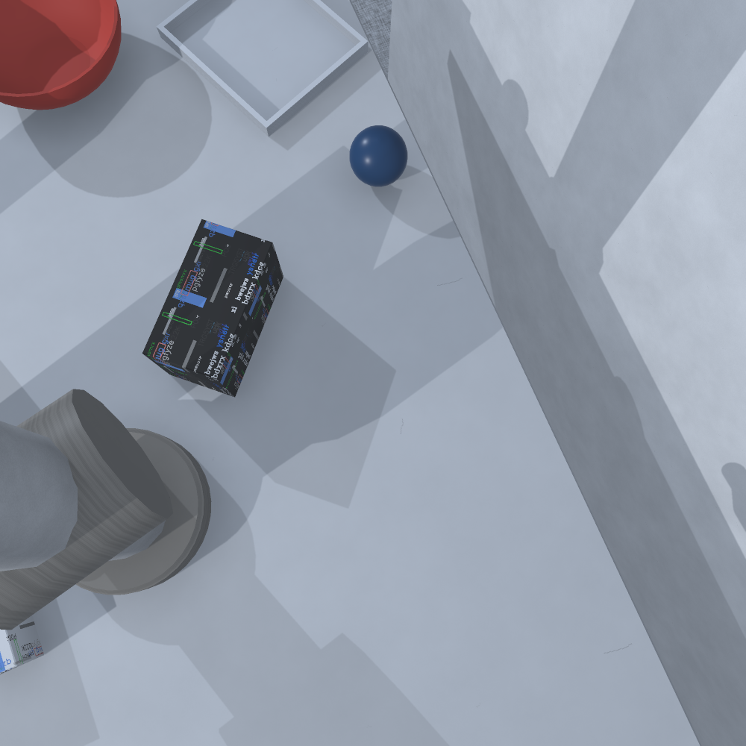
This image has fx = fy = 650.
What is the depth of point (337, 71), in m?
0.670
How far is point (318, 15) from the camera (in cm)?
69.3
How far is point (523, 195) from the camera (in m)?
0.835
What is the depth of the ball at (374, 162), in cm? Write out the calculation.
Actual size ≈ 5.6 cm
Edges: (365, 183), (392, 128)
Size in pixels = √((392 - 365)² + (183 - 128)²) = 61 px
Distance from the camera = focal length · actual size / size in pixels = 650 · 5.6 / 61 = 59.7 cm
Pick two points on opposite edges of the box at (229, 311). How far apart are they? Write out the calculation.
Actual size ≈ 9.3 cm
Edges: (170, 288), (263, 325)
Size in pixels = √((263 - 170)² + (325 - 288)²) = 100 px
